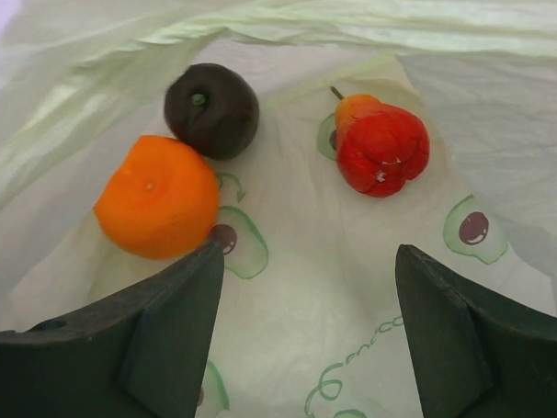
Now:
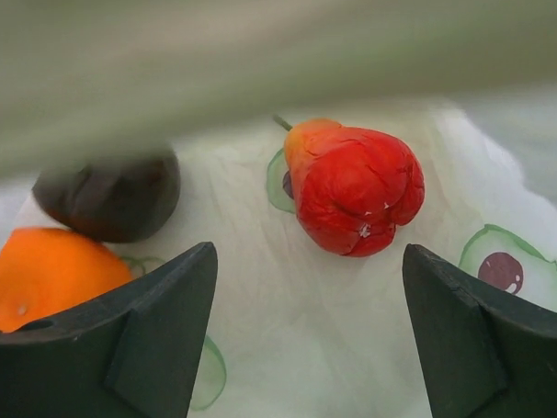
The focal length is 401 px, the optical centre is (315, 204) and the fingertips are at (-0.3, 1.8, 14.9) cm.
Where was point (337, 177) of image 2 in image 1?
[368, 135]
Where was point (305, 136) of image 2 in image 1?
[352, 105]
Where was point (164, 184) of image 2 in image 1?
[250, 123]
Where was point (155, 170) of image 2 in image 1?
[247, 113]
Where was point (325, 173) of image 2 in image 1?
[361, 131]
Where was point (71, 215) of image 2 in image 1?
[188, 133]
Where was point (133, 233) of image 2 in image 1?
[223, 154]
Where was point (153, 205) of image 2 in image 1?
[240, 137]
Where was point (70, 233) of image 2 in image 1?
[183, 144]
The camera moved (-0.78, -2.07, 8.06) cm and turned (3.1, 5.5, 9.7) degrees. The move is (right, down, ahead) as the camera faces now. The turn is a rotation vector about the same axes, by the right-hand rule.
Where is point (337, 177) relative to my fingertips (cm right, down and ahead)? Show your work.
Same point in image 1: (368, 135)
Lens distortion: small
Corrected for the turn = (368, 135) rotated by (-3.1, -5.5, -9.7) degrees = (319, 153)
Shift in y = 153 − 177 = -24 px
Pixels from centre = 153 − 204 = -51 px
Depth = (focal length × move down − pixels from centre × move ahead) ÷ shift = (401 × (-2.07) − (-51) × 8.06) ÷ (-24) = (-830.07 − (-411.06)) ÷ (-24) = -419.01 ÷ (-24) = 17.5 cm
Right of the camera = (x − centre x) × depth ÷ focal length = (337 − 315) × 17.5 ÷ 401 = 1.0 cm
Down from the camera = (y − centre y) × depth ÷ focal length = (177 − 204) × 17.5 ÷ 401 = -1.2 cm
From the fingertips = (right, down, depth) − fingertips = (1.0, -1.2, 17.5) − (-0.3, 1.8, 14.9) = (1.3, -3.0, 2.6) cm
Between the fingers? no
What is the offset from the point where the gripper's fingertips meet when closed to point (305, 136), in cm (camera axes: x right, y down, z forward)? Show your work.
Same point in image 1: (352, 105)
Lens distortion: small
Corrected for the turn = (352, 105) rotated by (-3.1, -5.5, -9.7) degrees = (298, 126)
Shift in y = 126 − 136 = -10 px
Pixels from centre = 126 − 204 = -78 px
Depth = (focal length × move down − pixels from centre × move ahead) ÷ shift = (401 × (-2.07) − (-78) × 8.06) ÷ (-10) = (-830.07 − (-628.68)) ÷ (-10) = -201.39 ÷ (-10) = 20.1 cm
Right of the camera = (x − centre x) × depth ÷ focal length = (305 − 315) × 20.1 ÷ 401 = -0.5 cm
Down from the camera = (y − centre y) × depth ÷ focal length = (136 − 204) × 20.1 ÷ 401 = -3.4 cm
From the fingertips = (right, down, depth) − fingertips = (-0.5, -3.4, 20.1) − (-0.3, 1.8, 14.9) = (-0.2, -5.2, 5.2) cm
Between the fingers? no
